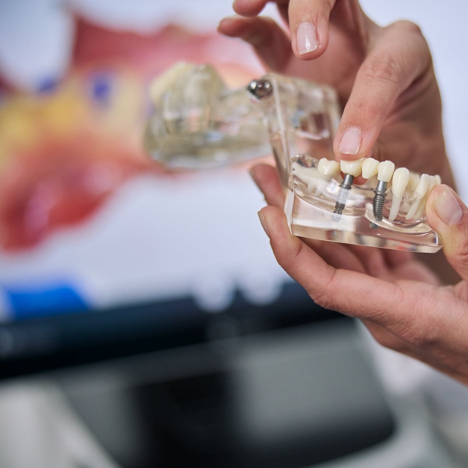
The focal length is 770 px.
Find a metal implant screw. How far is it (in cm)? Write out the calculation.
Position in the image: (342, 197)
Edge pixels: (335, 221), (349, 174)
Size in the image = √((349 − 335)² + (221 − 174)²) = 49 px
Real size ≈ 2.0 cm
Distance = focal length × real size ÷ size in the image = 770 × 2.0 ÷ 49 = 31.4 cm
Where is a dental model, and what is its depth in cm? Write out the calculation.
Position in the image: (294, 149)
Edge pixels: (153, 82), (439, 238)
Size in the image = √((439 − 153)² + (238 − 82)²) = 326 px
Real size ≈ 14.7 cm
Distance = focal length × real size ÷ size in the image = 770 × 14.7 ÷ 326 = 34.7 cm
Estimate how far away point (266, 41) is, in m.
0.394
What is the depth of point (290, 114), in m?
0.349
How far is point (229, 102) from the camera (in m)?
0.356
